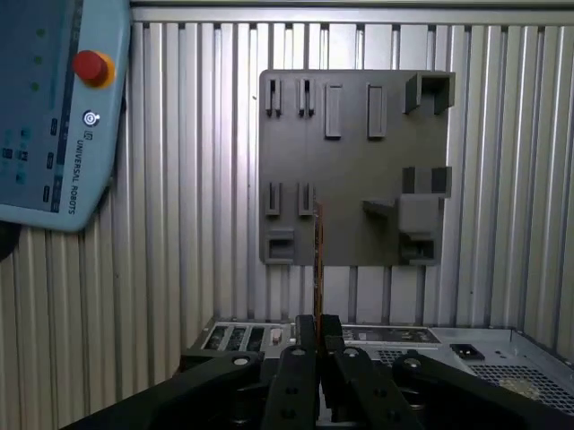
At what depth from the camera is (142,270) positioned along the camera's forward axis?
40.8 cm

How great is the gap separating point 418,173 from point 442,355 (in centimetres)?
18.3

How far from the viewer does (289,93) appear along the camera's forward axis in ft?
1.255

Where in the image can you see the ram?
(318, 255)

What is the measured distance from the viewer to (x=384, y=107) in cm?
37.6

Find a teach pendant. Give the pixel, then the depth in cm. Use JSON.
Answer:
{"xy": [49, 117], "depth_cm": 36.9}

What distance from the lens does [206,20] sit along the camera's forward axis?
386 mm

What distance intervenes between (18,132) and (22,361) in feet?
0.896

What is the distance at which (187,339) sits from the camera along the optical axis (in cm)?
41.5

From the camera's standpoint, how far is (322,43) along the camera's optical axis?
388mm

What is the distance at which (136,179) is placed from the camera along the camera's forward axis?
40.0cm

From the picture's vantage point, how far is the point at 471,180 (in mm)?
396

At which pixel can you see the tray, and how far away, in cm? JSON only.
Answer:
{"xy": [354, 161], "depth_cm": 38.9}

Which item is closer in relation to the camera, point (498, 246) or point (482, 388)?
point (482, 388)

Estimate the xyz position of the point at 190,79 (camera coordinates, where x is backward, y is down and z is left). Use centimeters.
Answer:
(-39.2, -15.5, 10.8)

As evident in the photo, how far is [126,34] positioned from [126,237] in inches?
8.55

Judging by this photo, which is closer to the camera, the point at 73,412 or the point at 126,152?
the point at 126,152

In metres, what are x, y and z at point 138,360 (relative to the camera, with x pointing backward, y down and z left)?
(-0.419, 0.169, 0.178)

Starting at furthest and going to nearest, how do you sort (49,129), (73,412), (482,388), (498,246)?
(73,412) → (498,246) → (49,129) → (482,388)

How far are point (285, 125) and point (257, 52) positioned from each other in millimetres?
88
